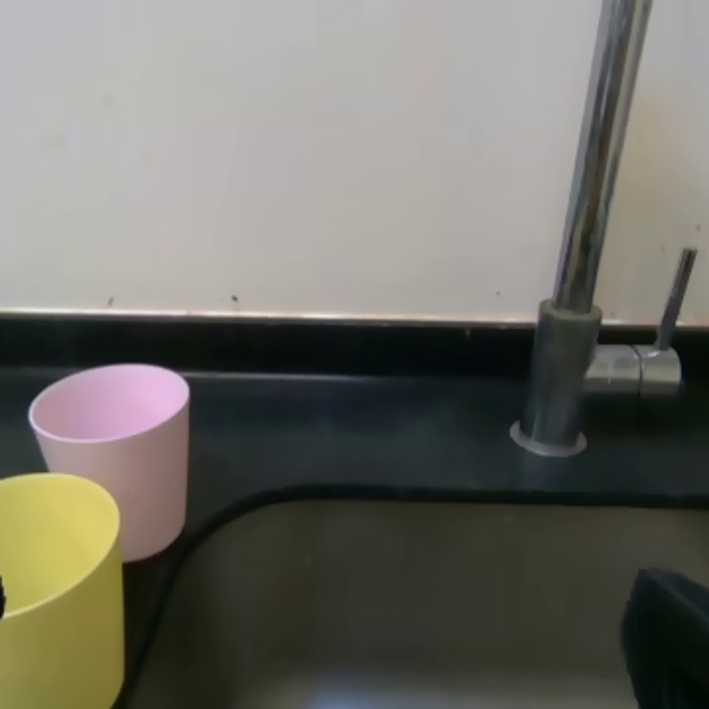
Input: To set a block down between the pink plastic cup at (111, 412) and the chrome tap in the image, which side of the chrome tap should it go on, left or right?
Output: Left.
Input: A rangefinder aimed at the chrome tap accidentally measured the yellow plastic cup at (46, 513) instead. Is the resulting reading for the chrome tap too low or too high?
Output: Too low.
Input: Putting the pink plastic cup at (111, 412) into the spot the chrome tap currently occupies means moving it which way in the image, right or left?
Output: Right.
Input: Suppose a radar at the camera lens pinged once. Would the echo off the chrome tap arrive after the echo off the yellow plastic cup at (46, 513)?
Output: Yes.
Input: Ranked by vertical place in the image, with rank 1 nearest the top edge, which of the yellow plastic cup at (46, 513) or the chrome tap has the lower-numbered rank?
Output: The chrome tap.
